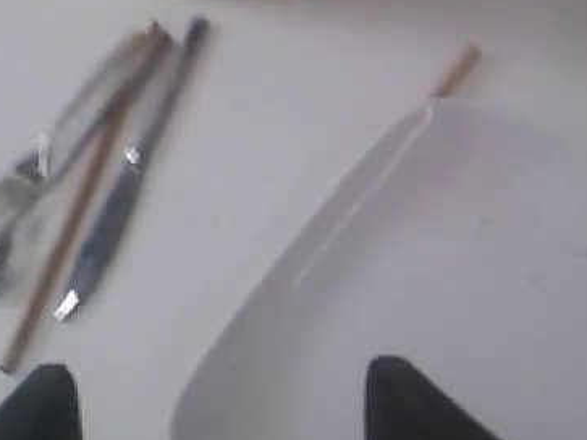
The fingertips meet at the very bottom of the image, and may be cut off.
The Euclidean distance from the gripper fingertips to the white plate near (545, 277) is 29.8 cm.
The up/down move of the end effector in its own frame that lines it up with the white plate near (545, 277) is 8.9 cm down.
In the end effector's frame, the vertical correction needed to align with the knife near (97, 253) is 10.2 cm down.
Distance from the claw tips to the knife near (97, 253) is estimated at 31.7 cm.
